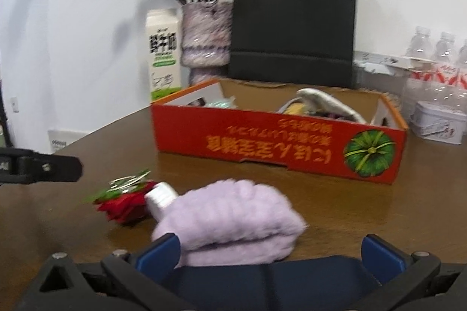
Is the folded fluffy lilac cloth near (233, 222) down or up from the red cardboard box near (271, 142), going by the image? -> Down.
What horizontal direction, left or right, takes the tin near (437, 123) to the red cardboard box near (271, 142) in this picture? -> Left.
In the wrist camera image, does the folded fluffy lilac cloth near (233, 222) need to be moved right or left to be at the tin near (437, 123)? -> Right.
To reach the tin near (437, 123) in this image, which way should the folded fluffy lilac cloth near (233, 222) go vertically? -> Up.
